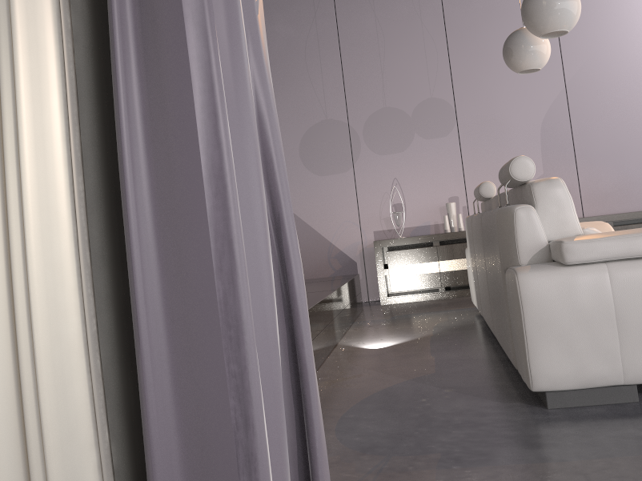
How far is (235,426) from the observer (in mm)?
947

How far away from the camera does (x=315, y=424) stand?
1418mm

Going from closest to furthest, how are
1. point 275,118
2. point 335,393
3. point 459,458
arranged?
1. point 275,118
2. point 459,458
3. point 335,393

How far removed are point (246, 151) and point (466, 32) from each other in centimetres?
585

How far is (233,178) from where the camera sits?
3.15ft

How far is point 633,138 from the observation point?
20.4 ft

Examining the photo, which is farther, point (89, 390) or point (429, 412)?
point (429, 412)

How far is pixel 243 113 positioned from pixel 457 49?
5786 millimetres

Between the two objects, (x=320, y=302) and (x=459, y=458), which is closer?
(x=459, y=458)

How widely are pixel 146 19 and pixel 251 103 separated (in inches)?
9.1

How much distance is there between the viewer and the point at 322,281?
18.1 ft

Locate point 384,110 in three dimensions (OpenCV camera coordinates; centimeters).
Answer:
(59, -121, 654)

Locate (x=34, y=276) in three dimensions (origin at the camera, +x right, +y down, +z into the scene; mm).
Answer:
(-338, 42, 847)

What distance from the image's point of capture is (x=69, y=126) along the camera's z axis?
34.6 inches

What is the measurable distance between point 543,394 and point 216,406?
5.69 ft

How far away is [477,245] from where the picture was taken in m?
3.75

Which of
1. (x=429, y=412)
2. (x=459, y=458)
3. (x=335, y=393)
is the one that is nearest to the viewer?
(x=459, y=458)

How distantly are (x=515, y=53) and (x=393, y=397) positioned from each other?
2.67 metres

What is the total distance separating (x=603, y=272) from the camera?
225 cm

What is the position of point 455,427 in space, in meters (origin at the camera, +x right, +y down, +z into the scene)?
(0.41, 0.58, 2.23)

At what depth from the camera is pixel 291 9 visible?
665cm

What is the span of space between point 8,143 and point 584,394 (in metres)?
2.00

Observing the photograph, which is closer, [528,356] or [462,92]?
[528,356]
